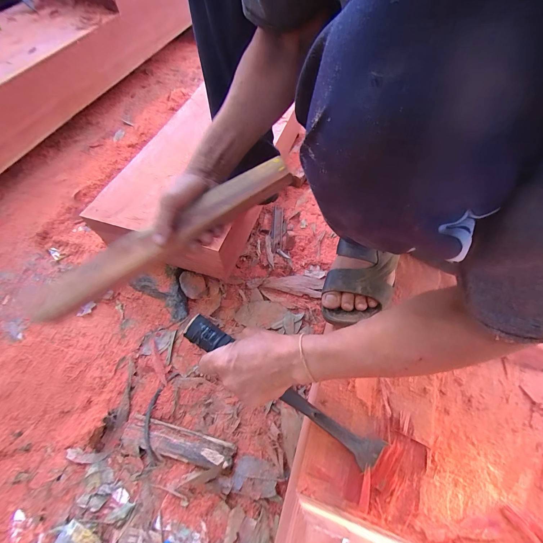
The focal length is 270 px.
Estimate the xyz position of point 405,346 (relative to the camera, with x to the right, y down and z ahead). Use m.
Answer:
(0.132, 0.073, 0.268)

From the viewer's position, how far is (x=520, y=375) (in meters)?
0.397

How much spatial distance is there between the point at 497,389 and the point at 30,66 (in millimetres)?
1222

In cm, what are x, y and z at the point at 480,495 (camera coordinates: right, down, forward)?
(25.0, 26.8, 32.6)

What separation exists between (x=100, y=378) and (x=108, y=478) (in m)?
0.188

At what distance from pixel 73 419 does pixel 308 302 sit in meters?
0.570

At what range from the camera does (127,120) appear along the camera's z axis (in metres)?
0.973

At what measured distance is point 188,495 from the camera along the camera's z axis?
0.498 metres

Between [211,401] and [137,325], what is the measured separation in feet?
0.851

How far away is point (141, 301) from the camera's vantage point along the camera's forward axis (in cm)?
68.4

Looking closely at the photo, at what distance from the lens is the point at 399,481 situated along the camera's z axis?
1.099 feet

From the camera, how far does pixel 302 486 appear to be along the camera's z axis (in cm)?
33.5

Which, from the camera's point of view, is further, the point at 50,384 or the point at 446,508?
the point at 50,384

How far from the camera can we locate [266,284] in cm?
73.4

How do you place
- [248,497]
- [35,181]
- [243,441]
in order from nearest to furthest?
1. [248,497]
2. [243,441]
3. [35,181]

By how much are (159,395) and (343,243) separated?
500 millimetres

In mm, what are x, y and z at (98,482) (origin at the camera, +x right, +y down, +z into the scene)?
(-323, 394, 508)

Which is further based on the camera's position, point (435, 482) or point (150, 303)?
point (150, 303)

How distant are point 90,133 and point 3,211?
0.363 m

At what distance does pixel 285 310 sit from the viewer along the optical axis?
2.295 ft

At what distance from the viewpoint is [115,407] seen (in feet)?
1.849

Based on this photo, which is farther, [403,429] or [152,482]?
[152,482]

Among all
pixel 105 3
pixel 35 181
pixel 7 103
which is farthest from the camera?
pixel 105 3
